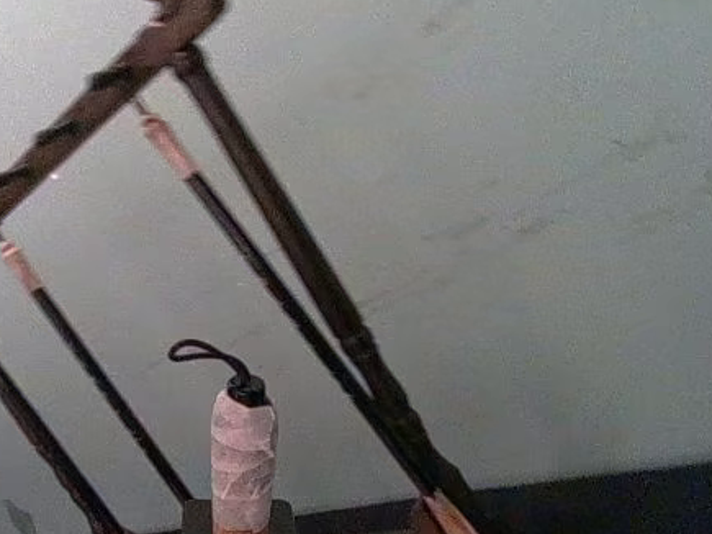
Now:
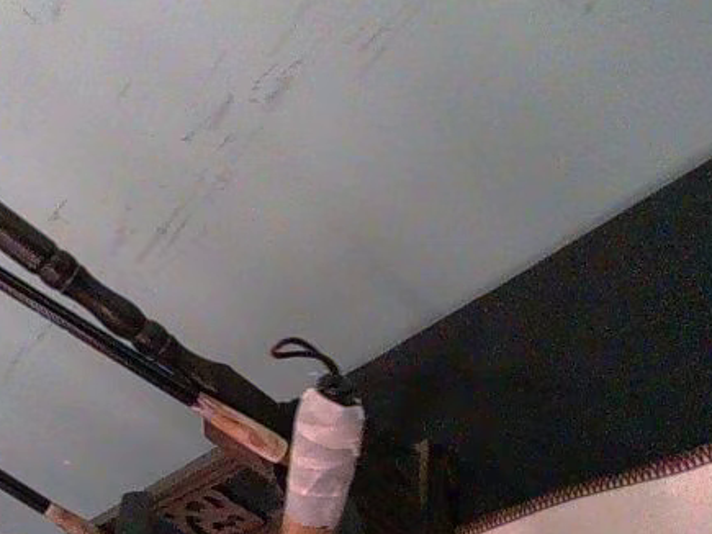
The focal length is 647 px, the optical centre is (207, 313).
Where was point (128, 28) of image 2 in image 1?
[419, 131]
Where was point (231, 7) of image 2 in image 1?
[525, 146]
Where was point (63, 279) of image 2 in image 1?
[359, 352]
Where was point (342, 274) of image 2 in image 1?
[515, 402]
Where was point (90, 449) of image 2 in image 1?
[184, 466]
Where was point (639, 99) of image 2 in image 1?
out of view
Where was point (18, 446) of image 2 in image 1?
[115, 439]
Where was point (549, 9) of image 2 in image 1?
out of view
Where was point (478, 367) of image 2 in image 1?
out of view
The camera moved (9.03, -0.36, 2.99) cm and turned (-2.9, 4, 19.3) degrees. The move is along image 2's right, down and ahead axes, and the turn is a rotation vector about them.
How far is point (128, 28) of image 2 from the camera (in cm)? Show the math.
Match in image 1: (419, 131)
Lens distortion: small
Without the rotation = (419, 131) rotated by (2.9, -4, -19.3) degrees = (297, 46)
Parallax in x = 297 - 128 = 169 px
Pixels from centre = 297 - 207 = 90 px
Depth = (focal length · move right - pixels from centre · move ahead) / parallax = (647 · 9.03 - 90 · 2.99) / 169 = (5842.41 - 269.1) / 169 = 5573.31 / 169 = 33.0 cm
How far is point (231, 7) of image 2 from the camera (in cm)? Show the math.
Match in image 1: (525, 146)
Lens distortion: small
Without the rotation = (525, 146) rotated by (2.9, -4, -19.3) degrees = (400, 28)
Parallax in x = 400 - 231 = 169 px
Pixels from centre = 400 - 207 = 193 px
Depth = (focal length · move right - pixels from centre · move ahead) / parallax = (647 · 9.03 - 193 · 2.99) / 169 = (5842.41 - 577.07) / 169 = 5265.34 / 169 = 31.2 cm
